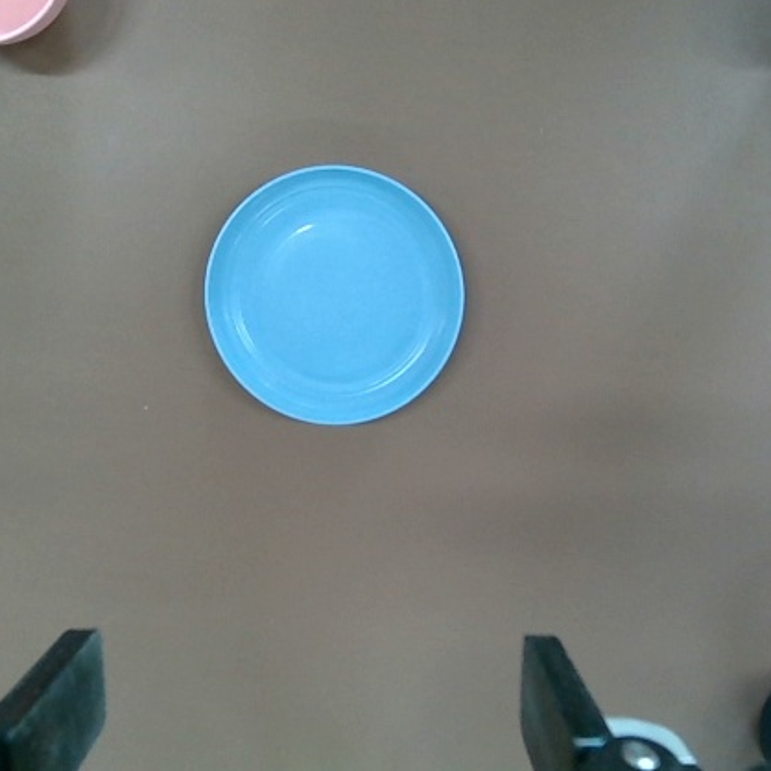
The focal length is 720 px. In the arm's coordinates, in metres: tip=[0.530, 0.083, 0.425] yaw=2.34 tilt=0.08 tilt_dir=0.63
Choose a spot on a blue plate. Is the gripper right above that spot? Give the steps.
Blue plate: pixel (336, 294)
Where the gripper would land: (353, 363)
Offset right in the picture: about -0.012 m
Offset up in the picture: about 0.056 m
Picture right, in the arm's axes = (cos(yaw), sin(yaw)) = (cos(2.34), sin(2.34)) = (-0.696, 0.718)
Picture up, in the arm's axes = (-sin(yaw), cos(yaw)) = (-0.718, -0.696)
Move = offset right * picture right + offset up * picture up = -0.012 * (-0.696, 0.718) + 0.056 * (-0.718, -0.696) = (-0.032, -0.048) m
New position = tip + move = (0.530, 0.083) + (-0.032, -0.048) = (0.498, 0.035) m
Length of the move = sqrt((-0.032)^2 + (-0.048)^2) = 0.058 m
Lined up (within 0.02 m)? 0.058 >= 0.02, so no
